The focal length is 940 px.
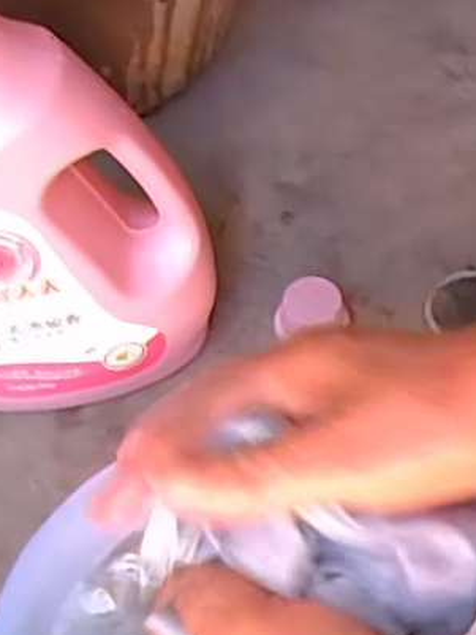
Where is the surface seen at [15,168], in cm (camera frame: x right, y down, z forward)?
(-13.0, -8.6, 55.3)

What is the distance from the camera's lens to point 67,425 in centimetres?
74.6

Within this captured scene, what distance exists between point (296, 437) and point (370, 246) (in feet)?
1.864

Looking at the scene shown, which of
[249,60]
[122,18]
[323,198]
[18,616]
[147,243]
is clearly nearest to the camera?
[18,616]

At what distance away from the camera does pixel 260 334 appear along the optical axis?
79.0 centimetres

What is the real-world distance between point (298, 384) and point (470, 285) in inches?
19.83

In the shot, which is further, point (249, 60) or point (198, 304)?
point (249, 60)

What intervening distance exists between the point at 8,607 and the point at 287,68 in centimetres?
59.5

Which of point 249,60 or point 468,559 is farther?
point 249,60

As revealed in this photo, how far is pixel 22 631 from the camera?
1.927 feet

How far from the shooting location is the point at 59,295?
2.086ft

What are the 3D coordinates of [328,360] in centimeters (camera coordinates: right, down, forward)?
(2.7, 1.3, 28.5)

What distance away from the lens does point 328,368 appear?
0.284 m

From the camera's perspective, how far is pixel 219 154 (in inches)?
34.53

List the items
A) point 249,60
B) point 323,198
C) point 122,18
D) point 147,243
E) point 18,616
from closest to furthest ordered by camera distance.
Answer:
1. point 18,616
2. point 147,243
3. point 122,18
4. point 323,198
5. point 249,60

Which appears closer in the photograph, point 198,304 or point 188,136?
point 198,304

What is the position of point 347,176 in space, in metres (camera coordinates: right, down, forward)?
(0.100, -0.128, 0.867)

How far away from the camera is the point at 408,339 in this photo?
0.290 meters

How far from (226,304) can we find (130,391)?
4.71 inches

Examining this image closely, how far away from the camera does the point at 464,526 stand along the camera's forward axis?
29.0cm

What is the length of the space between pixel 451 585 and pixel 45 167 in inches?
14.63

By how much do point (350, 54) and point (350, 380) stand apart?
749 mm

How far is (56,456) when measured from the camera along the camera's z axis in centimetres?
73.3
